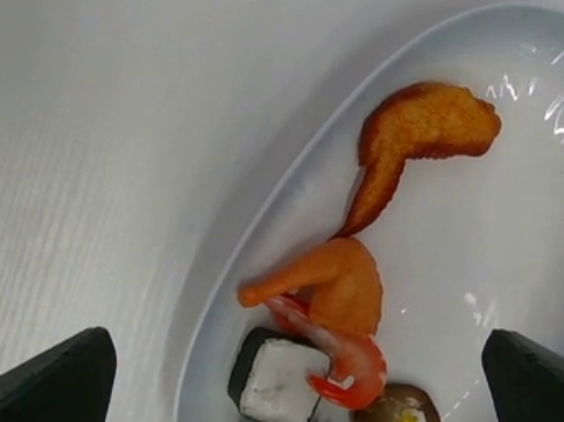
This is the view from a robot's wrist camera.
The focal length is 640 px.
To drag the white plate at 523,238 away from the centre of the photo, which way should it be pulled, left or right? Format: JSON
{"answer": "right"}
If this photo were flipped horizontally, which side would the white plate at 523,238 be on, right or left? Format: JSON
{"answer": "left"}
